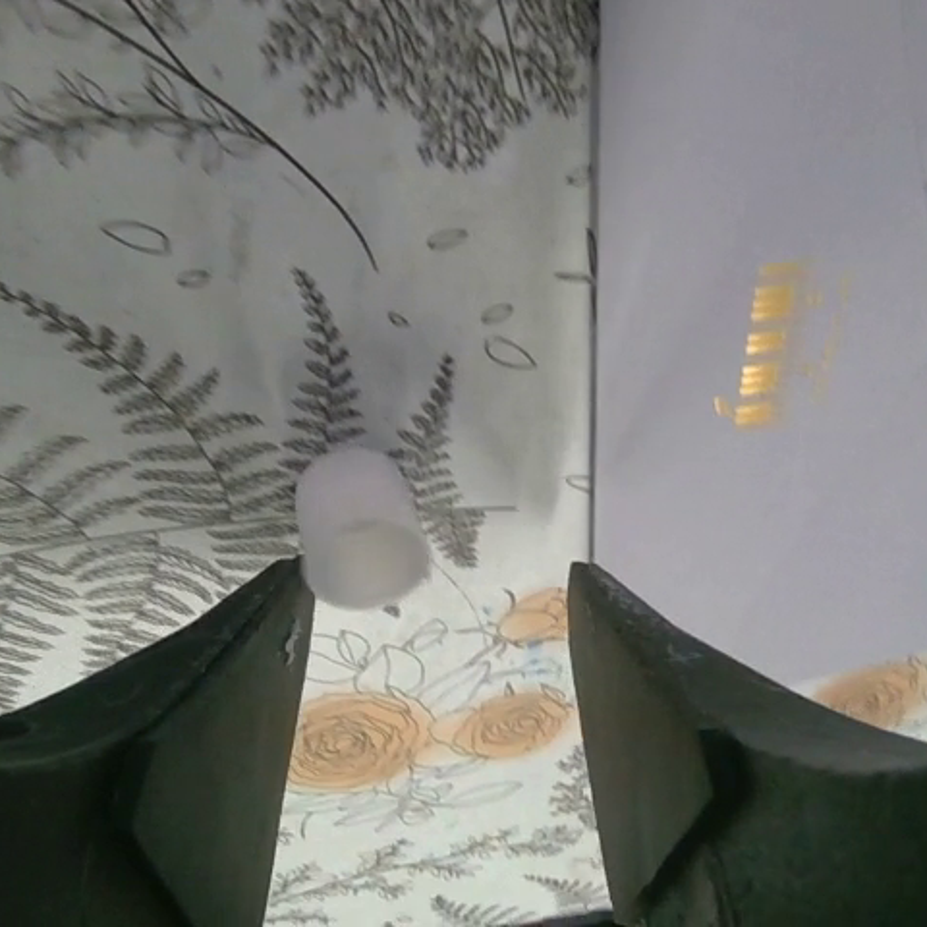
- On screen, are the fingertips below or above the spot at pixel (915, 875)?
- Above
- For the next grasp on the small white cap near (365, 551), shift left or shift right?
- Left
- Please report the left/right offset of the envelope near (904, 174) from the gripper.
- Right by 7.5 centimetres
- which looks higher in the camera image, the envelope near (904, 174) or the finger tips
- The envelope near (904, 174)
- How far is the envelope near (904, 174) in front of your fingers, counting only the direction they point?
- 3.8 centimetres
